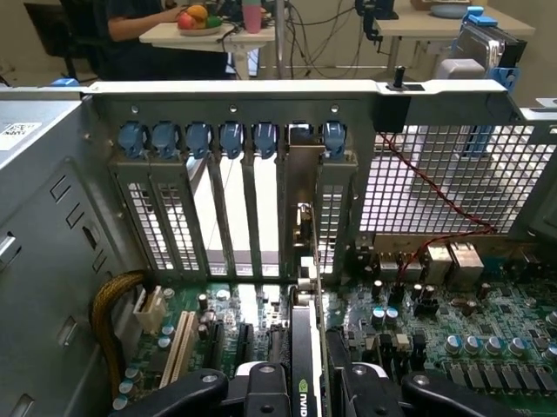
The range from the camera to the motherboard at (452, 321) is 0.241 metres.
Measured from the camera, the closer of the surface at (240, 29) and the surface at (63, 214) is the surface at (63, 214).
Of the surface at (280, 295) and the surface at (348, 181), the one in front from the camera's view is the surface at (348, 181).
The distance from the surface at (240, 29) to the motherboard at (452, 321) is 1.635 metres.
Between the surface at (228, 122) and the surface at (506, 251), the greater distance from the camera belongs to the surface at (506, 251).
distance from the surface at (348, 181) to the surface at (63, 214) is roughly 0.156 metres
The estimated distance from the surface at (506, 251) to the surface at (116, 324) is 0.289 metres.
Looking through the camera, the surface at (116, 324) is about 0.213 metres away.
